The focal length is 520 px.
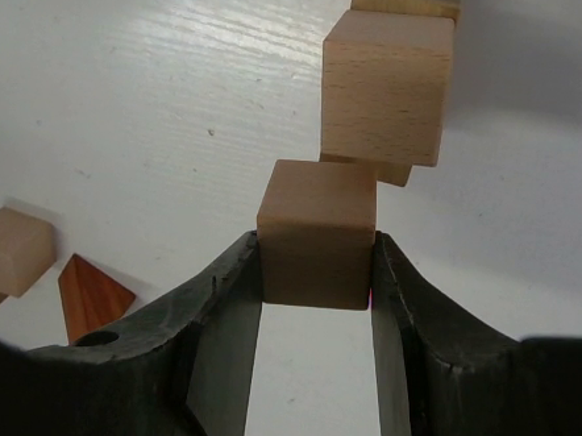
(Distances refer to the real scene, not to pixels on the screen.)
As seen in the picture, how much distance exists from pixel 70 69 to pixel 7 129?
5.6 cm

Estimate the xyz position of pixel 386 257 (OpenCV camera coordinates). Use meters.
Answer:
(0.022, 0.009, 0.120)

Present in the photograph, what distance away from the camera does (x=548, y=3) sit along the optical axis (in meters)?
0.160

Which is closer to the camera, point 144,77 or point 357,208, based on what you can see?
point 357,208

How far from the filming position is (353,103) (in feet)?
0.397

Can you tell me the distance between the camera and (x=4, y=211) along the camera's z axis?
29.1 cm

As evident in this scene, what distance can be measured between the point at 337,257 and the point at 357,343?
15.7 centimetres

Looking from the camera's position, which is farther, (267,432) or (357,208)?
(267,432)

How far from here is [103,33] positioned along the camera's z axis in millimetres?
214

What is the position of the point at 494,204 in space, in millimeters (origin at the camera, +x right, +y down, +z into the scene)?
(85, -5, 209)

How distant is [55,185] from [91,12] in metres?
0.098

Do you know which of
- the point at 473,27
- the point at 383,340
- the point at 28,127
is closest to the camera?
the point at 383,340

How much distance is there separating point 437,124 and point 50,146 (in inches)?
8.08

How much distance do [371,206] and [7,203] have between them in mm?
233

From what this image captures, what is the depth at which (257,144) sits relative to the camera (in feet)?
0.735

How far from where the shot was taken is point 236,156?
0.757 feet

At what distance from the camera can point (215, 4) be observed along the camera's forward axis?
0.193 metres

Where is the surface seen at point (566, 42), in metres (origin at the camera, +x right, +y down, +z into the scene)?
(0.095, -0.060, 0.166)

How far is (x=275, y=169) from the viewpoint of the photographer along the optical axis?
0.485 ft

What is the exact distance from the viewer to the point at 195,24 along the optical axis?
20.0cm

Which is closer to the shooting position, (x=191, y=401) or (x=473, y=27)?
(x=191, y=401)

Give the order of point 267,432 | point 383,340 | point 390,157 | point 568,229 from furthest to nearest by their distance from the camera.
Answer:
point 267,432 > point 568,229 > point 390,157 > point 383,340

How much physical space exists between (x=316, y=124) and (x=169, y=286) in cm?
13.5
